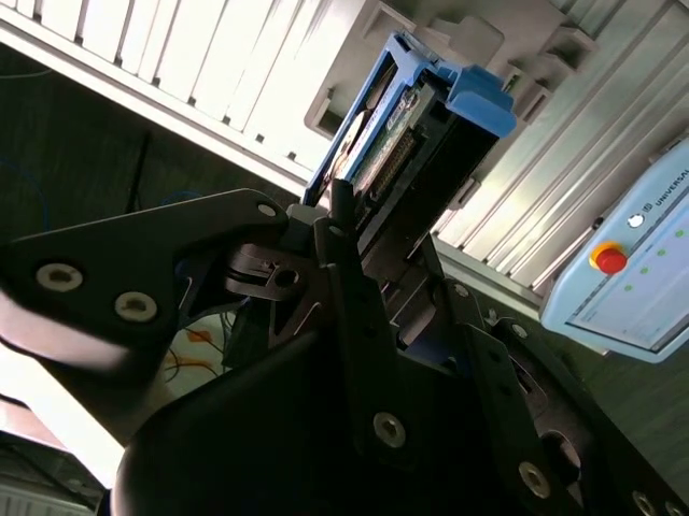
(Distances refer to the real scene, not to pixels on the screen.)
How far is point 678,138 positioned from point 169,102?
1.757 ft

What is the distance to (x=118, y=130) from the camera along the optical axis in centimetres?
127.7

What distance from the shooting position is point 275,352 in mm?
80

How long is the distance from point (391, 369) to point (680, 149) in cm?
49.5

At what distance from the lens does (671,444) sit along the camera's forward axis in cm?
210.6

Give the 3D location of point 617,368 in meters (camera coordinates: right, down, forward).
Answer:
(1.190, 0.490, 1.832)

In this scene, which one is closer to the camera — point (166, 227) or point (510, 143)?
point (166, 227)

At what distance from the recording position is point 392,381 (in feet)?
0.255

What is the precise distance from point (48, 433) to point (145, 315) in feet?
0.122

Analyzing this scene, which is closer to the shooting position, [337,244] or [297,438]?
[297,438]

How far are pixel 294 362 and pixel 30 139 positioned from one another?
62.95 inches

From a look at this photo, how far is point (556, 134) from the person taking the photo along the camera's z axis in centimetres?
45.9

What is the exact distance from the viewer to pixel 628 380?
1873mm

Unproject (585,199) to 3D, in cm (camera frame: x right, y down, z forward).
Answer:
(28.5, -6.6, 49.8)

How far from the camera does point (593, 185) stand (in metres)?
0.489

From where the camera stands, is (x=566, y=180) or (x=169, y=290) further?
(x=566, y=180)

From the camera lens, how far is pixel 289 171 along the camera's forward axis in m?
0.491

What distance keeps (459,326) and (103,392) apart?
0.078 m

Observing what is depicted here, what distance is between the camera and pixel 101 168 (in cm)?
134.2

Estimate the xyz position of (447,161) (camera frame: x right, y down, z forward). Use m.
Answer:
(0.030, -0.028, 0.125)

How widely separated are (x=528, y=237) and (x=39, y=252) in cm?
53.5

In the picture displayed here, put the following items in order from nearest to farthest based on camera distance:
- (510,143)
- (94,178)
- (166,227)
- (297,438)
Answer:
(297,438) → (166,227) → (510,143) → (94,178)

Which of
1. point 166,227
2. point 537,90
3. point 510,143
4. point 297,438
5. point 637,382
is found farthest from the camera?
point 637,382
